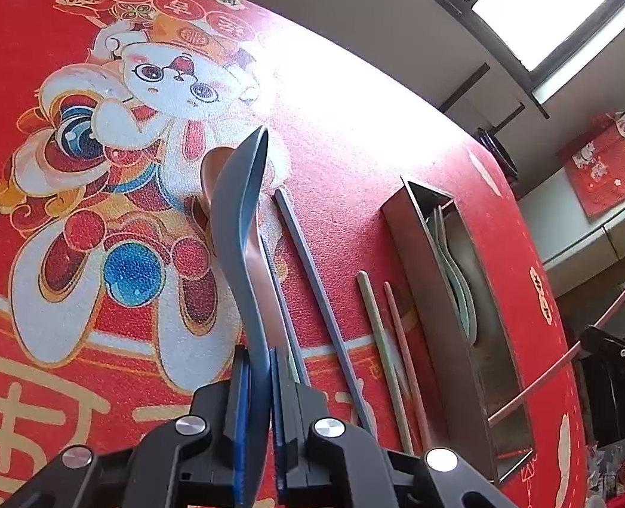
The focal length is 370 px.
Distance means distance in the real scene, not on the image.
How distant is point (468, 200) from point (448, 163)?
0.072m

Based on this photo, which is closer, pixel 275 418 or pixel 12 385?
pixel 275 418

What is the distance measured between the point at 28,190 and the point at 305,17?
1272 millimetres

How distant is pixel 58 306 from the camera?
147 millimetres

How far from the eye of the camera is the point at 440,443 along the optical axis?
0.252 meters

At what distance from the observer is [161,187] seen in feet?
0.718

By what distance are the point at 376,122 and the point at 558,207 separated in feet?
5.631

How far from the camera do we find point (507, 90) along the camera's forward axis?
4.687 ft

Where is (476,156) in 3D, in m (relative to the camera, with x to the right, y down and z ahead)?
(0.350, -0.203, 0.705)

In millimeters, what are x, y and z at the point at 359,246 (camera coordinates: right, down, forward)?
(39, -6, 306)

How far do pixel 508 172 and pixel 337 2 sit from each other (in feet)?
3.018

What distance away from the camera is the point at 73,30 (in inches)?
9.49

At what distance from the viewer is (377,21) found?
1159mm

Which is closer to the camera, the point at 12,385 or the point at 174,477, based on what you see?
the point at 174,477

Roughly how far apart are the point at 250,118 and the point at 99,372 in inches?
9.73

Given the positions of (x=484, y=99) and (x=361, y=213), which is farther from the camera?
(x=484, y=99)

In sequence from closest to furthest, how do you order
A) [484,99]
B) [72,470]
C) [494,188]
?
[72,470] → [494,188] → [484,99]

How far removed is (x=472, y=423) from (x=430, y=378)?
0.178 ft

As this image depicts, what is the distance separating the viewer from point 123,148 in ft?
0.707

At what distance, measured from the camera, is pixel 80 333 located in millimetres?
149

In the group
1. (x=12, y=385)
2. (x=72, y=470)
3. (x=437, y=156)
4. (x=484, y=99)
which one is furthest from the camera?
(x=484, y=99)

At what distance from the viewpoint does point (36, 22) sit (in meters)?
0.219

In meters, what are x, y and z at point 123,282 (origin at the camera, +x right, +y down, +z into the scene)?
(-0.099, 0.015, 0.175)
